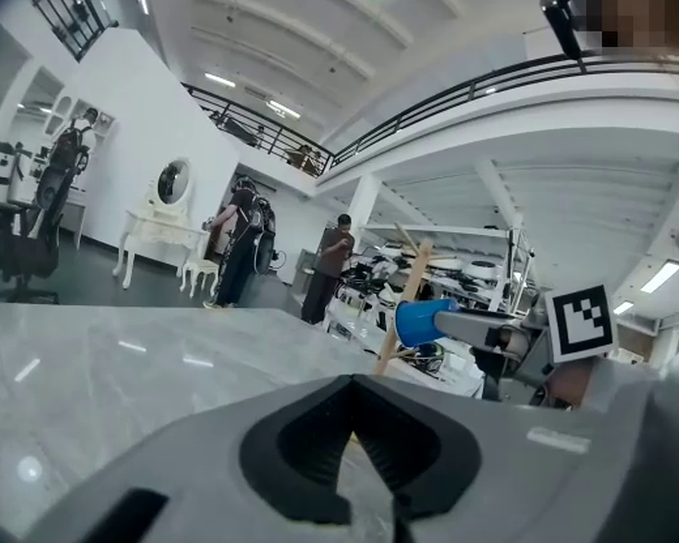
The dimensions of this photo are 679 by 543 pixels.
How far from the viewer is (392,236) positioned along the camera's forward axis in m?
2.64

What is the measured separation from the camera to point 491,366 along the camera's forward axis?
19.9cm

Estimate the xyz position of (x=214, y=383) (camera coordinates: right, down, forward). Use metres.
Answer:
(-0.203, 0.178, 0.264)

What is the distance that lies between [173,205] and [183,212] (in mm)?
187

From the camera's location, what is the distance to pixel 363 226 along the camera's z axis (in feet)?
8.54

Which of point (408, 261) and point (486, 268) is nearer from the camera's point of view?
point (486, 268)

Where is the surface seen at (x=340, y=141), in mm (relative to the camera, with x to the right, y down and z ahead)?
(-8, -4602, 6303)

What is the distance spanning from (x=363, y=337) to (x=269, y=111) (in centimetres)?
814.7

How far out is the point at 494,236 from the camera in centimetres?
114.7

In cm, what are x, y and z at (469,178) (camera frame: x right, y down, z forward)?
(168.6, -124.3, 216.7)

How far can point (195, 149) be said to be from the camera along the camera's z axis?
7.603ft

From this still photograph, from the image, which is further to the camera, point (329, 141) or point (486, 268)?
point (329, 141)

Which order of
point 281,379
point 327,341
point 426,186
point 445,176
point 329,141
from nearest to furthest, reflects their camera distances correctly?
point 281,379 → point 327,341 → point 445,176 → point 426,186 → point 329,141

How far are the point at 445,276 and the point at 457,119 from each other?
1.49m

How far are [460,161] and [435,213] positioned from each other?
2.12 meters

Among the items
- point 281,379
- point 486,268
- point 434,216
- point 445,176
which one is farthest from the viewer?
point 434,216

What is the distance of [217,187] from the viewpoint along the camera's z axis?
2.62 m

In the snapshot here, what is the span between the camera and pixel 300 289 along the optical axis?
524.6cm

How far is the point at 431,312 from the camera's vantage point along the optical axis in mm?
242

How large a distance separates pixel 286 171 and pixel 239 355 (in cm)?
479.5

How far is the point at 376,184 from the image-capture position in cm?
274.3

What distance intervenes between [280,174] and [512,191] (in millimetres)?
4425

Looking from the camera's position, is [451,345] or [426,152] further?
[426,152]
